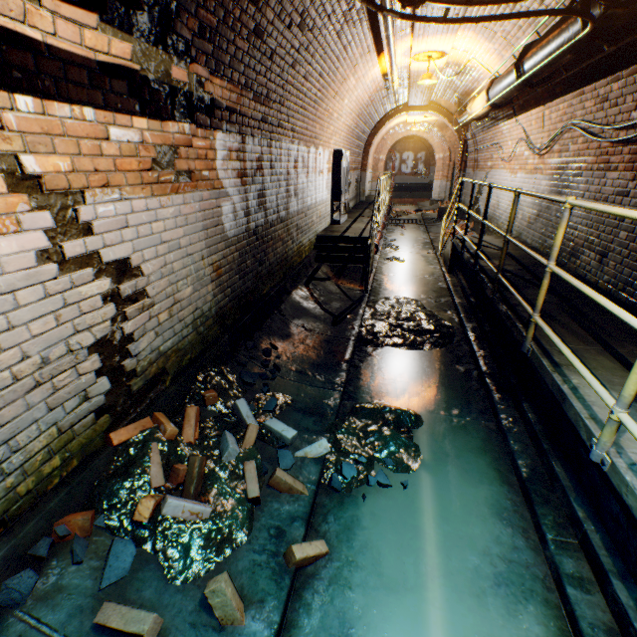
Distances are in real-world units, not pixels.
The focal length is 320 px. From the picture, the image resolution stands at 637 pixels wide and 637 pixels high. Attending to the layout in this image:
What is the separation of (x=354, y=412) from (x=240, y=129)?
136 inches

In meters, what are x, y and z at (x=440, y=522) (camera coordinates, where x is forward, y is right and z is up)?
(2.44, 0.94, -1.56)

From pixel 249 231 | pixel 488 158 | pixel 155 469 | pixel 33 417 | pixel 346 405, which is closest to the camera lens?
pixel 33 417

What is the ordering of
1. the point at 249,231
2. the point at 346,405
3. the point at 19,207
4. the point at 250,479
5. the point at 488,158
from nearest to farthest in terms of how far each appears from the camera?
the point at 19,207
the point at 250,479
the point at 346,405
the point at 249,231
the point at 488,158

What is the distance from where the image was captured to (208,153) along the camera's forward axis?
10.4 ft

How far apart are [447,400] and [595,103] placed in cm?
466

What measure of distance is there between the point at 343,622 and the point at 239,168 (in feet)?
13.8

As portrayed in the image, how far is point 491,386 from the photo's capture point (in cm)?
373

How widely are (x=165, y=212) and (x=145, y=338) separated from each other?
1.07 m

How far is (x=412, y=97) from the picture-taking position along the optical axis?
11.4m

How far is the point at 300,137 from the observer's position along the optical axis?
5727mm

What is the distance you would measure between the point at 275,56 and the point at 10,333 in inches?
160

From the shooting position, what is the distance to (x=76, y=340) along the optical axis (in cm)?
200

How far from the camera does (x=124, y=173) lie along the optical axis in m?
2.24

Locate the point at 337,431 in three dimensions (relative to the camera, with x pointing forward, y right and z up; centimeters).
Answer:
(314, 19, -111)

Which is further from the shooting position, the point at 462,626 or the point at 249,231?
the point at 249,231

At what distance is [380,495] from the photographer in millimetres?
2652

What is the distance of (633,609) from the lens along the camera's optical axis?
1716 mm

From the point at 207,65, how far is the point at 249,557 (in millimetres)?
3954

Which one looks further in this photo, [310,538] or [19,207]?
[310,538]

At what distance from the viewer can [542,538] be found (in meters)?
2.26

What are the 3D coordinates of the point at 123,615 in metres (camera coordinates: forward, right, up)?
(1.66, -1.01, -1.55)

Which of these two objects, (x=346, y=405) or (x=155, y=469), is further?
(x=346, y=405)
